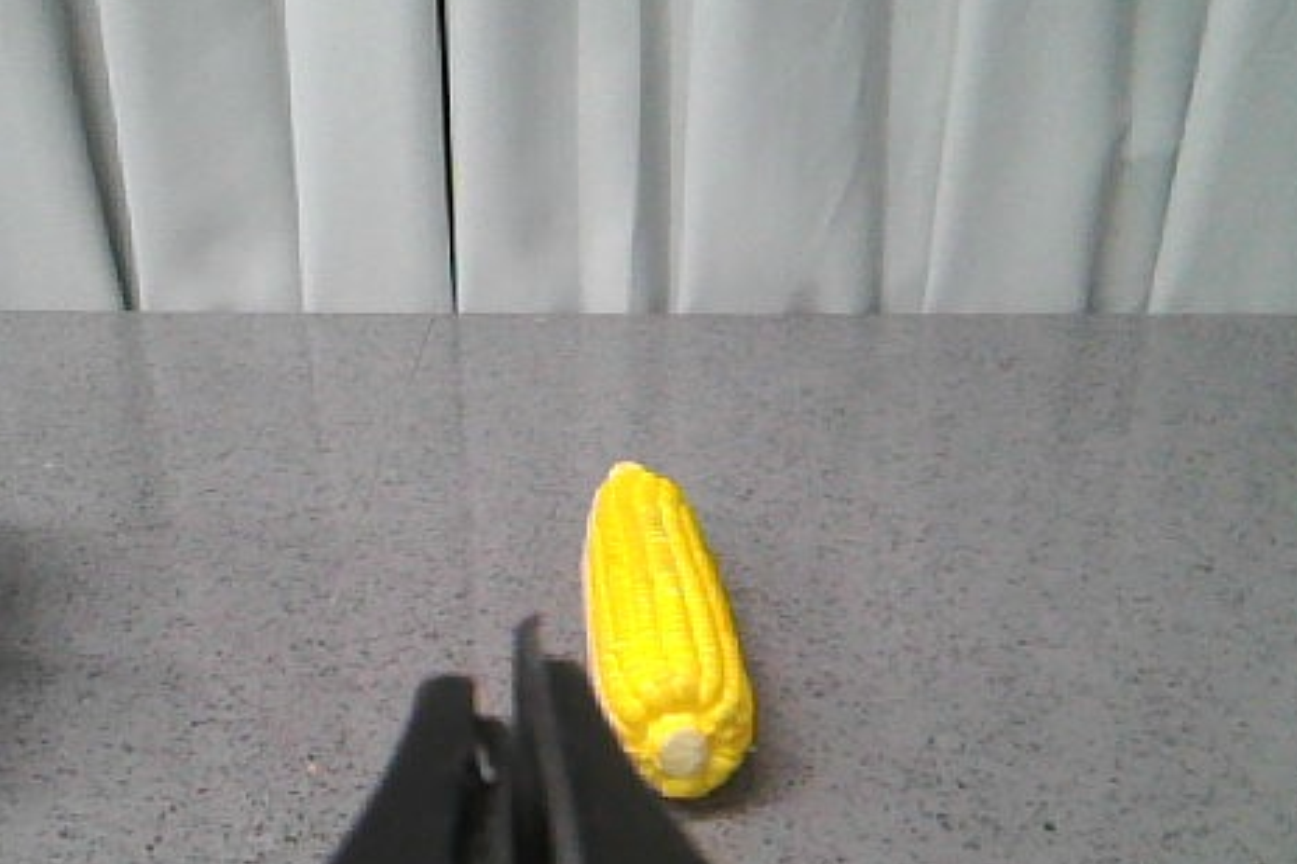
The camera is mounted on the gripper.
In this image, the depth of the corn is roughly 410 millimeters.
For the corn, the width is 46 millimeters.
